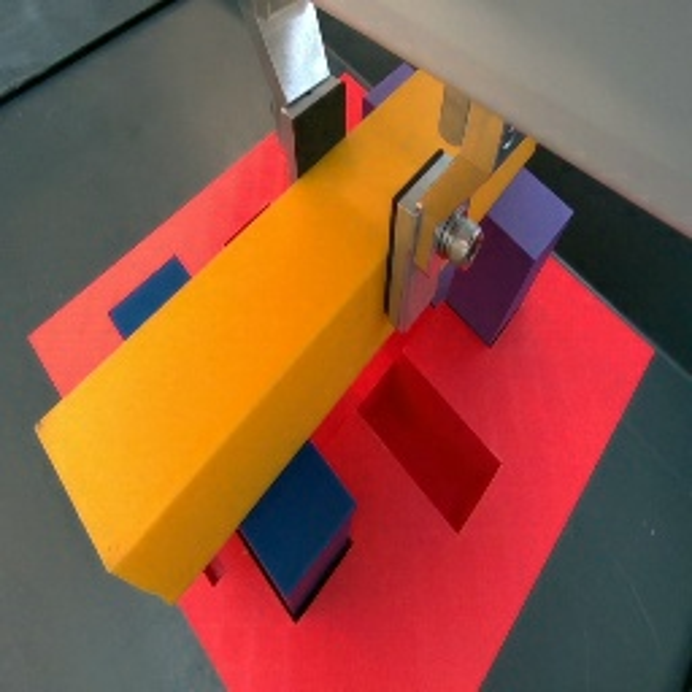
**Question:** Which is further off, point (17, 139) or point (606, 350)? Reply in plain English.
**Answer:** Of point (17, 139) and point (606, 350), the more remote from the camera is point (17, 139).

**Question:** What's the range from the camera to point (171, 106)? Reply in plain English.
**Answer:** The picture puts point (171, 106) at a depth of 350 mm.

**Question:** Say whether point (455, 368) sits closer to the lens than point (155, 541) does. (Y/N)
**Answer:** N

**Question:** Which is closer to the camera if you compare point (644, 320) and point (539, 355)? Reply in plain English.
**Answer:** Between point (644, 320) and point (539, 355), the lens is nearest to point (539, 355).

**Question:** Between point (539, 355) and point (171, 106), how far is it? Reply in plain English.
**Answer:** The distance of point (171, 106) from point (539, 355) is about 316 mm.

